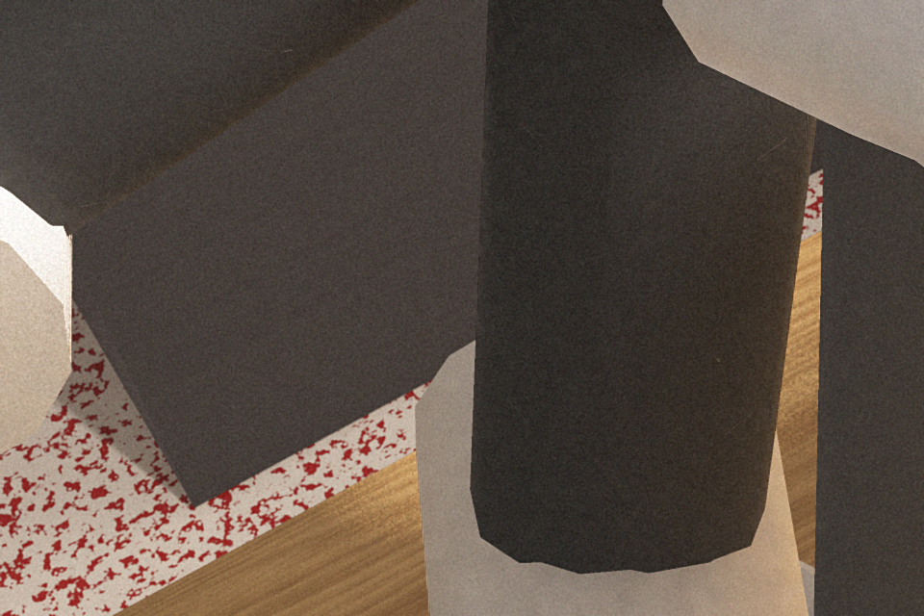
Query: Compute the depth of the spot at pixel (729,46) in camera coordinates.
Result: 66.5 cm
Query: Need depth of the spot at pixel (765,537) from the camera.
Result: 101.5 cm
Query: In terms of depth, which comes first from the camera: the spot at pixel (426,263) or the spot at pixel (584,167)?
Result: The spot at pixel (584,167)
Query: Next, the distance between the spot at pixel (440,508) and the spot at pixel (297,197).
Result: 92.4 cm
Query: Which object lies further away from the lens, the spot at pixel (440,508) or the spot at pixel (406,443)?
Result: The spot at pixel (406,443)
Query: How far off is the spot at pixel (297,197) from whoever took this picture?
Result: 195.3 cm
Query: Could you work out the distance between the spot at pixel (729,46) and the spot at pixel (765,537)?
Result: 37.0 cm
